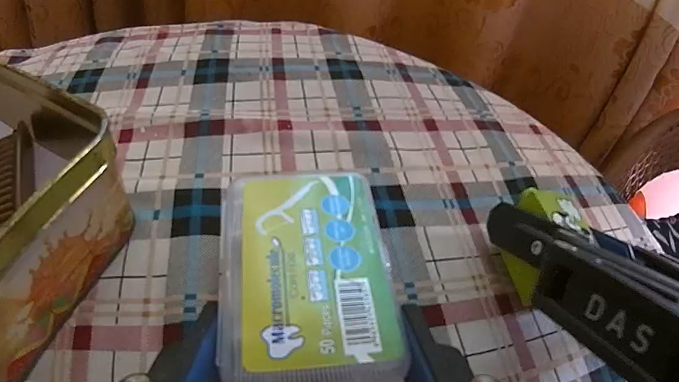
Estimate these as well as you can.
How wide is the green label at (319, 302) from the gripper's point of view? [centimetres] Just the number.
4.2
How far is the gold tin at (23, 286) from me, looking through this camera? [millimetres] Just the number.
88
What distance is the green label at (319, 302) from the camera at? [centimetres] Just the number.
10.2
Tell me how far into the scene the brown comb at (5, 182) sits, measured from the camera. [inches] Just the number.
4.6
